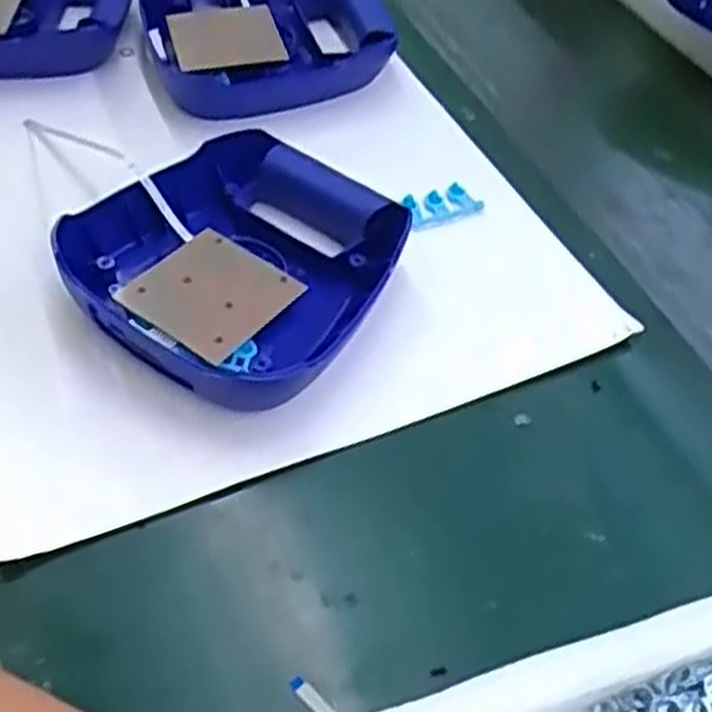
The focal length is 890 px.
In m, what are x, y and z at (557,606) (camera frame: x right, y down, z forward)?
(0.095, 0.118, 0.423)

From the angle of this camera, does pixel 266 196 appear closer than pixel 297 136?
Yes

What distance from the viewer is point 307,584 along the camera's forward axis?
41.8 cm

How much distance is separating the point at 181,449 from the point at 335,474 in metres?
0.312

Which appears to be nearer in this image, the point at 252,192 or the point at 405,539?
the point at 405,539

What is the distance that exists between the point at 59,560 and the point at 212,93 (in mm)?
355

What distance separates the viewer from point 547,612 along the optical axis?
1.377 ft

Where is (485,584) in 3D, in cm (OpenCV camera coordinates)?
(6.2, 10.9, 42.5)

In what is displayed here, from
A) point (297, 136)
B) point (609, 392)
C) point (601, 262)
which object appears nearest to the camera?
point (609, 392)

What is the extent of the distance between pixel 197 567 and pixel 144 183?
0.231m

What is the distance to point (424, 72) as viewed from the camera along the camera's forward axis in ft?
2.141

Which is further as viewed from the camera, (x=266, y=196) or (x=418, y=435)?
(x=266, y=196)

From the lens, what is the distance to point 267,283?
504mm

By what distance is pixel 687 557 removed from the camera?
45.1cm

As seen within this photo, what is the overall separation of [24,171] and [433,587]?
16.95 inches

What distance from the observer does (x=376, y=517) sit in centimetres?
44.1

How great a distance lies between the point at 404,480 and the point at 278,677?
4.58 inches

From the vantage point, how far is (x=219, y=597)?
41.0cm

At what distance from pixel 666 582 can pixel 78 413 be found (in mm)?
475

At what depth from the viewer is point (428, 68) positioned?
65.3 centimetres

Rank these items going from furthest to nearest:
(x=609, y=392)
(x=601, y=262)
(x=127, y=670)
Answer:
(x=601, y=262) > (x=609, y=392) > (x=127, y=670)

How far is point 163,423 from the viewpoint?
719 millimetres

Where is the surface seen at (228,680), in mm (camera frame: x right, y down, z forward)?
(-55, 140, 387)
